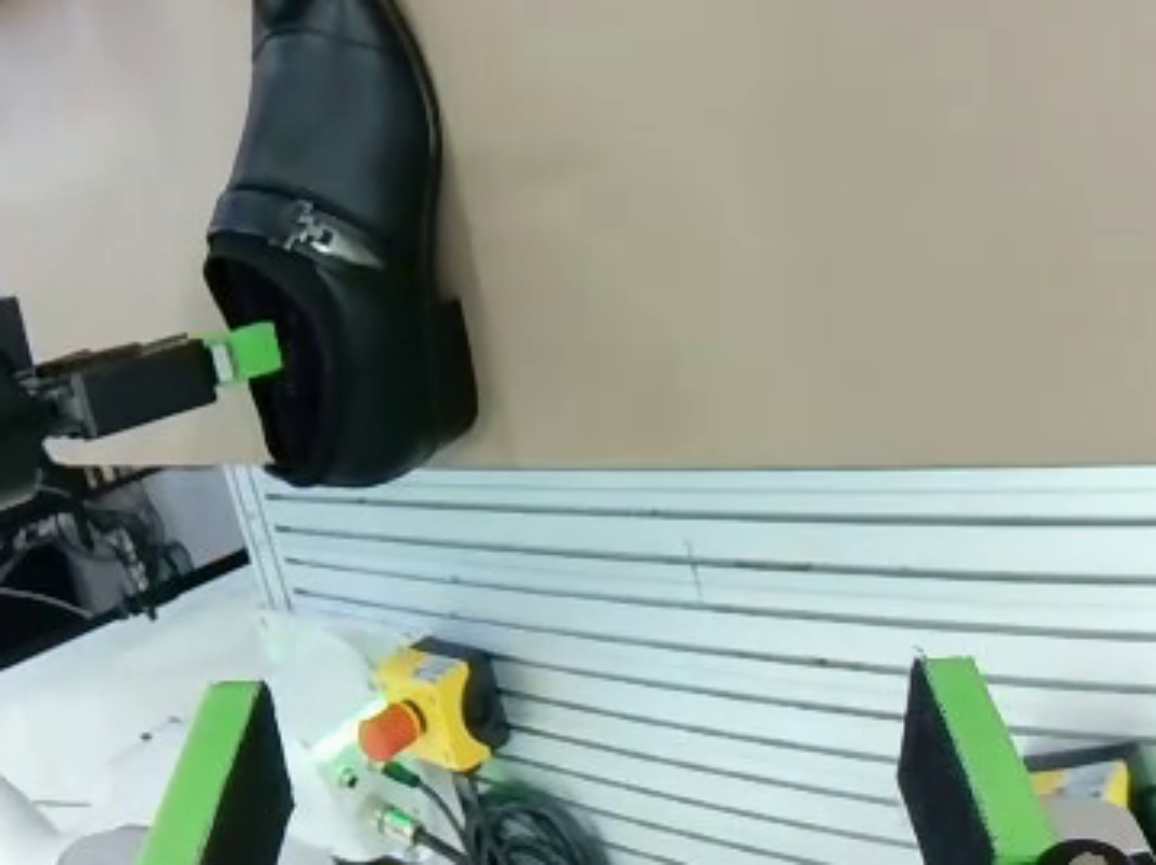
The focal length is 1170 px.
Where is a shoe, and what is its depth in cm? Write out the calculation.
Location: (327, 211)
Endpoints: (218, 210), (436, 180)
Span in the image = sqrt((436 - 218)^2 + (210 - 180)^2) = 220 px
Real span: about 10.0 cm
Distance from the camera = focal length * real span / span in the image = 1170 * 10.0 / 220 = 53.2 cm
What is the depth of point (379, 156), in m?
0.50
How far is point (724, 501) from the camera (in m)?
0.66
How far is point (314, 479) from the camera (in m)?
0.53
